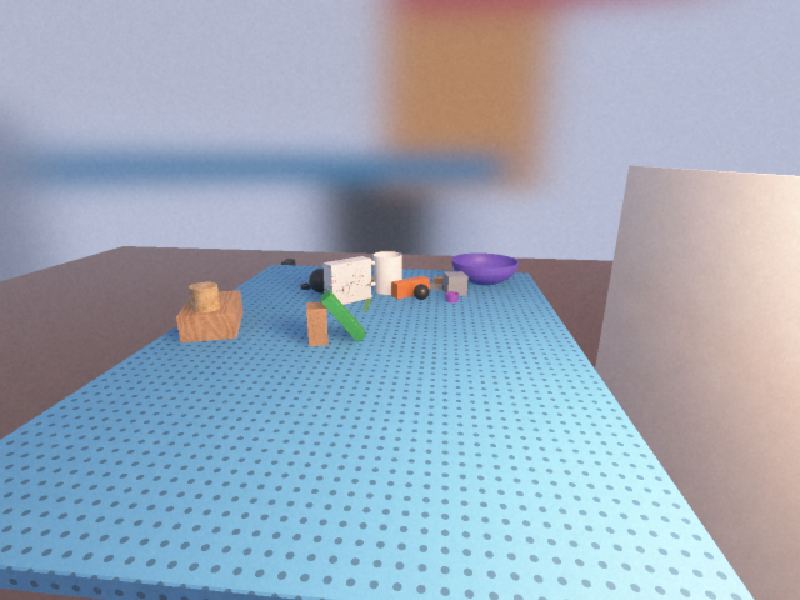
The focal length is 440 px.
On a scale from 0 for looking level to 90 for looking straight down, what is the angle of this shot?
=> 19 deg
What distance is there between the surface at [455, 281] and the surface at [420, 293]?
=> 0.113 metres
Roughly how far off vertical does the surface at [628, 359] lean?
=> 0 deg
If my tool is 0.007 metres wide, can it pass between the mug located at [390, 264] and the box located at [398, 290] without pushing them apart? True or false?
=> true
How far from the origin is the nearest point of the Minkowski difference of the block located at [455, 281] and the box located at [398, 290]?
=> 0.044 metres
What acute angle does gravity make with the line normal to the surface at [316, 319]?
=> 90 deg
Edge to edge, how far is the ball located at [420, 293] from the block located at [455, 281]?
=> 0.059 metres
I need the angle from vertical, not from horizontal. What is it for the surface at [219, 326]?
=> 0 deg
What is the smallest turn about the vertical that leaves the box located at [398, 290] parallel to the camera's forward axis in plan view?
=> 56 deg
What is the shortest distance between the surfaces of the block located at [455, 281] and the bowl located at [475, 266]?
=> 0.018 metres
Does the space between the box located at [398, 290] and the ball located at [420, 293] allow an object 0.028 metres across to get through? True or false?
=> false
